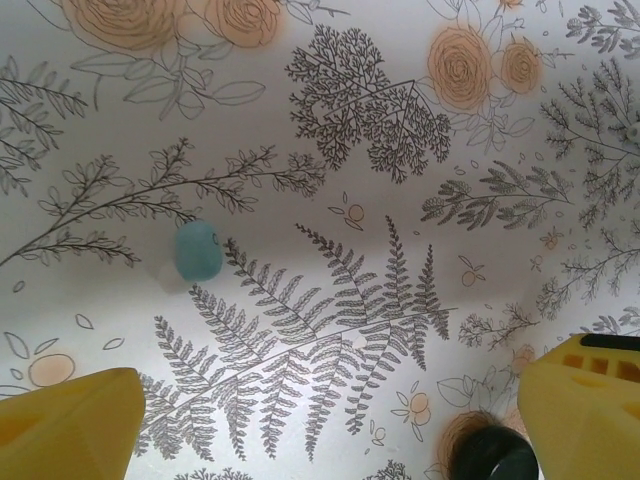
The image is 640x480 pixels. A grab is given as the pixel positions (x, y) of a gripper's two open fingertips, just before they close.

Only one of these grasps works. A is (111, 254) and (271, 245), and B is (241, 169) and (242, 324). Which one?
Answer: A

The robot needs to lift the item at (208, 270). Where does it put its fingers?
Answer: [[141, 249], [249, 248]]

